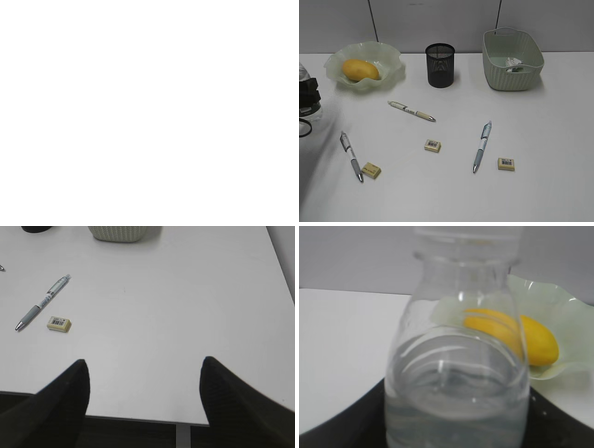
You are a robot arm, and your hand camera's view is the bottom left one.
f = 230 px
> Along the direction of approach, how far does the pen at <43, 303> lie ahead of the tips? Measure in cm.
About 30.0 centimetres
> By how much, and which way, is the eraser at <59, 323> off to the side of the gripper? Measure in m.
Left 0.141 metres
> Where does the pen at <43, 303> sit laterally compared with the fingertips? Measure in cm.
Left 18.2 centimetres
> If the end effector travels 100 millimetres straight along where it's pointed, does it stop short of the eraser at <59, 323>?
Yes
